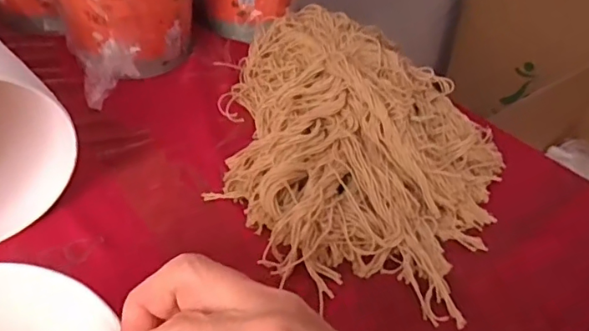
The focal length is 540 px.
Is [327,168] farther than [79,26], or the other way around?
[79,26]

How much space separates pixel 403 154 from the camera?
49.9cm

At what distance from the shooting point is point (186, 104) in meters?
0.623

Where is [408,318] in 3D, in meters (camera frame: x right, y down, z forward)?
(0.092, 0.124, 0.435)

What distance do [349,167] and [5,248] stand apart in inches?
12.04

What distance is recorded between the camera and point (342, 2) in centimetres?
238.2

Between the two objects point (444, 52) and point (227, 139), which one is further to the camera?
point (444, 52)

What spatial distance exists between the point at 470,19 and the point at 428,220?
1.414 metres

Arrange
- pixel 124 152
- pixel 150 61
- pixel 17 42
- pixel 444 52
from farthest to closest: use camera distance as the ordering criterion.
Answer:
1. pixel 444 52
2. pixel 17 42
3. pixel 150 61
4. pixel 124 152

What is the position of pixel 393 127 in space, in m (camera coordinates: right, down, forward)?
(0.093, -0.036, 0.506)

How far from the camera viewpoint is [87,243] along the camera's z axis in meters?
0.467

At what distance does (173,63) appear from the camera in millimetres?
663

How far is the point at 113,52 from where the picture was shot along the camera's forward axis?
60.0 cm

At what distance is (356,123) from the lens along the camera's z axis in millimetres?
531

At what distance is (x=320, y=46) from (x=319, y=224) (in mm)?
215

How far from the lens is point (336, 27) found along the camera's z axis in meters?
0.622

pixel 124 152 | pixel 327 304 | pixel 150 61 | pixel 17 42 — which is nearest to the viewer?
pixel 327 304

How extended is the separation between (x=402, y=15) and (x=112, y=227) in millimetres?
1798

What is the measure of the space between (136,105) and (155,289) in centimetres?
41.2

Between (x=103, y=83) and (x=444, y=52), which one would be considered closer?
(x=103, y=83)

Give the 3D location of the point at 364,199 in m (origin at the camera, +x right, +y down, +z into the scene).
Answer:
(0.064, 0.031, 0.489)

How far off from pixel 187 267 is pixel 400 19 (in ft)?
6.567

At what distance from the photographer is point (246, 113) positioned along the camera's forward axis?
0.604m
